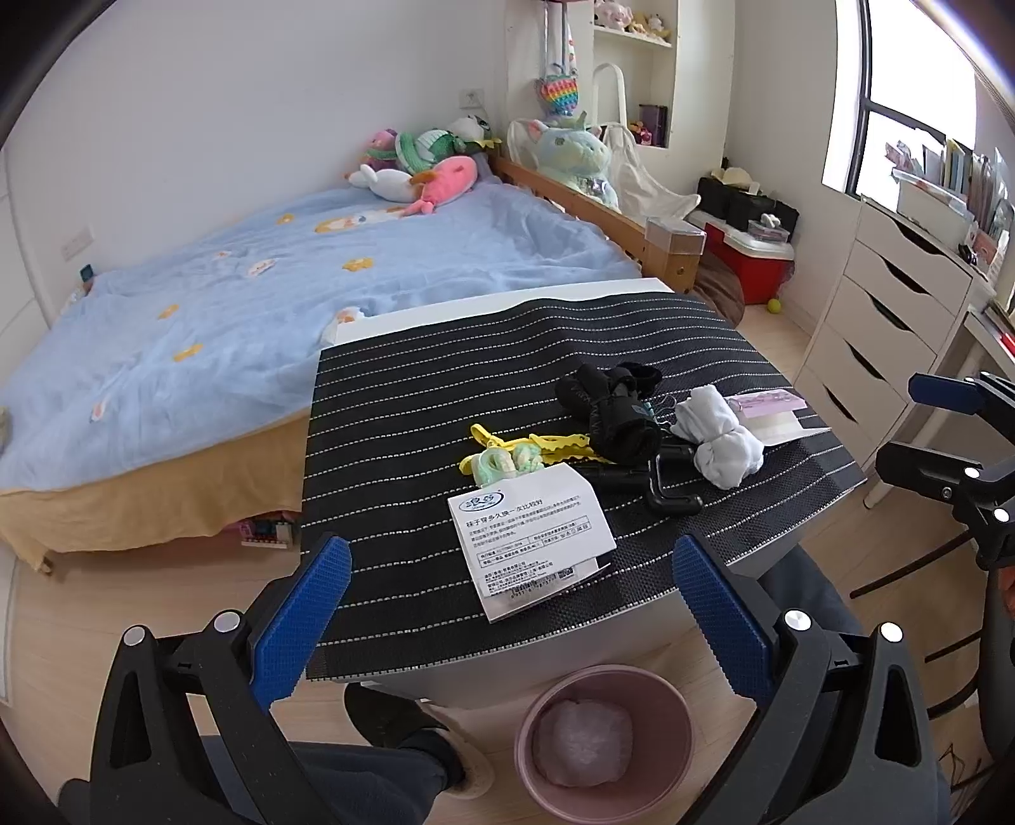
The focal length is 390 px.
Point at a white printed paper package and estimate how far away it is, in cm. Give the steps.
Location: (533, 539)
Endpoints: (465, 562), (602, 510)
Apparent size = √((602 − 465)² + (562 − 510)²) = 147 px
Real size ≈ 6.6 cm
Depth = focal length × real size ÷ apparent size = 390 × 6.6 ÷ 147 = 17.5 cm
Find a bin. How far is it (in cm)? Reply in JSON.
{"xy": [602, 739], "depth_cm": 43.2}
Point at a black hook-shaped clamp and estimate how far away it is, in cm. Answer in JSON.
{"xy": [672, 506], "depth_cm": 20.9}
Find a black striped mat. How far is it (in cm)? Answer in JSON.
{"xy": [412, 405], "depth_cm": 29.0}
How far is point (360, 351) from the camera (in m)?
0.343
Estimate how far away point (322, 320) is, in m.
0.508
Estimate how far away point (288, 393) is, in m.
0.440
